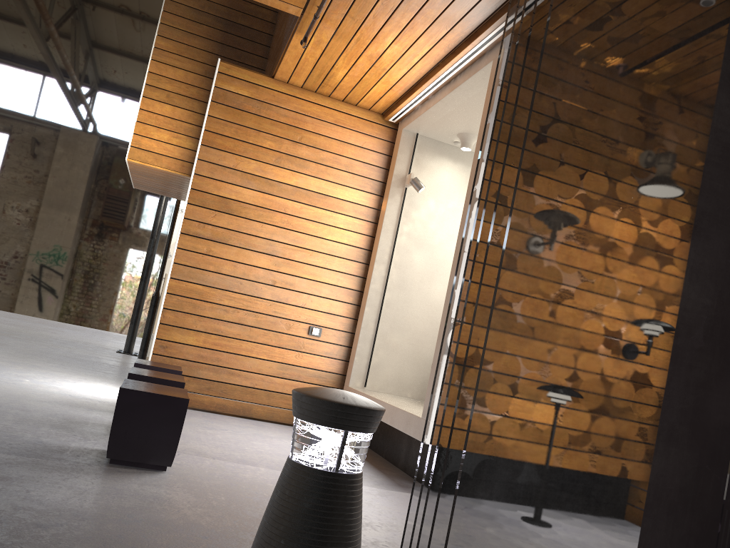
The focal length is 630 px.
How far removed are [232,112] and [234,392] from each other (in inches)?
98.4

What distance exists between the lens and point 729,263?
1586 millimetres

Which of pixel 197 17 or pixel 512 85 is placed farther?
pixel 197 17

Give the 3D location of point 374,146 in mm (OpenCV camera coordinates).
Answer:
(92, -1518, 6034)

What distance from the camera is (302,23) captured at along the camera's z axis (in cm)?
463

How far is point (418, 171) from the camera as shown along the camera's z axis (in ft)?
19.6

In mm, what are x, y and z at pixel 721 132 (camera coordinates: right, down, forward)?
(893, -433, 1580)

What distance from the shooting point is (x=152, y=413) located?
3179 mm

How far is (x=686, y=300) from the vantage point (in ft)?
5.07

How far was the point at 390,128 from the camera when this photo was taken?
6103mm

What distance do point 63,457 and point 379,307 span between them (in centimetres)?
326

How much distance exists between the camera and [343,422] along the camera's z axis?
1.66 metres

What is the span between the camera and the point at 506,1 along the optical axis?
3.85 metres

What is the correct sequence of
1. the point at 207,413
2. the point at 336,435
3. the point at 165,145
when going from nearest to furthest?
the point at 336,435, the point at 207,413, the point at 165,145

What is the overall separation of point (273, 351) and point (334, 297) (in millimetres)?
759

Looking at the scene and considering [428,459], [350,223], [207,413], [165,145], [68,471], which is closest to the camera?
[428,459]

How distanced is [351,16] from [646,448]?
12.5 feet

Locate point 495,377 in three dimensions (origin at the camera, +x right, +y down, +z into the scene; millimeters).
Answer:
(286, 157, 1387)

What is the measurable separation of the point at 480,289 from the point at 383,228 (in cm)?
445

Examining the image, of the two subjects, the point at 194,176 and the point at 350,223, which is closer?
the point at 194,176

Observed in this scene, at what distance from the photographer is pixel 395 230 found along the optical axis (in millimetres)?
5900

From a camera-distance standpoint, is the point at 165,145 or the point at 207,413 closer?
the point at 207,413

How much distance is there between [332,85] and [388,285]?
186 centimetres
